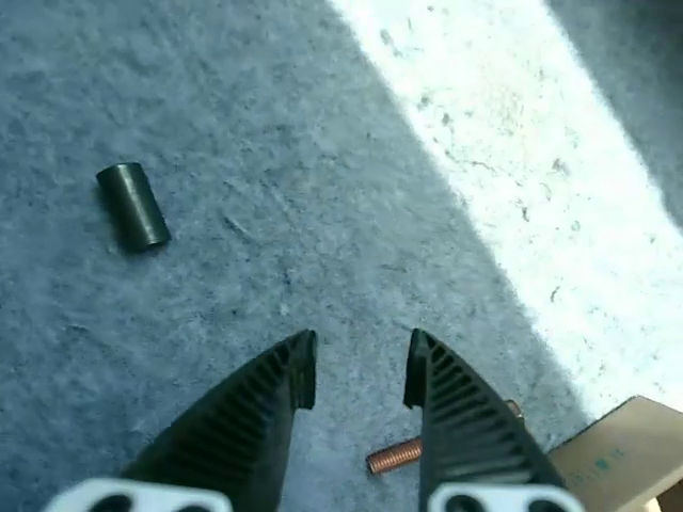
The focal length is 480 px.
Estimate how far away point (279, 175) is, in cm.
21.6
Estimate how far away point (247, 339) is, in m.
0.215
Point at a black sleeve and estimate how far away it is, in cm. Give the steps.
Location: (133, 206)
Edge pixels: (115, 165), (149, 248)
Span in the image = sqrt((149 - 115)^2 + (248 - 165)^2) = 90 px
Physical span: about 3.5 cm
Depth = focal length * physical span / span in the image = 480 * 3.5 / 90 = 18.7 cm
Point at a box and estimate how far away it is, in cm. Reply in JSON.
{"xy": [630, 449], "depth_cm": 21.6}
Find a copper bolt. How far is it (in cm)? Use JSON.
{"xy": [397, 458], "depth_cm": 22.1}
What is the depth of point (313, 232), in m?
0.219
